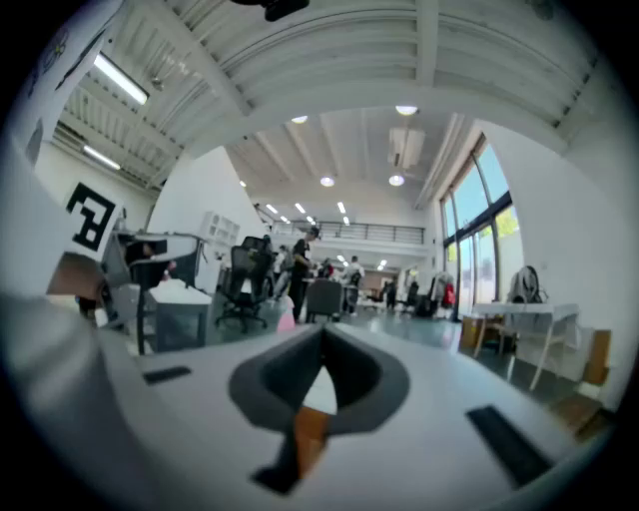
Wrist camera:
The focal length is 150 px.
How far is the surface at [319, 211] from me, looking through this camera? I need it in metres. Digits only.
7.46
How far is the bottle at [286, 315] from me, looking through this camera? I need it in metres. Digits only.
0.69
How far is the surface at [424, 131] from me, looking through this camera? I need it in metres. Digits only.
3.35
How far is the surface at [355, 163] from me, looking through this camera? I need it in metres. Digits only.
6.12
How far is the surface at [454, 197] from me, looking through this camera? I need it in metres. Digits only.
3.94
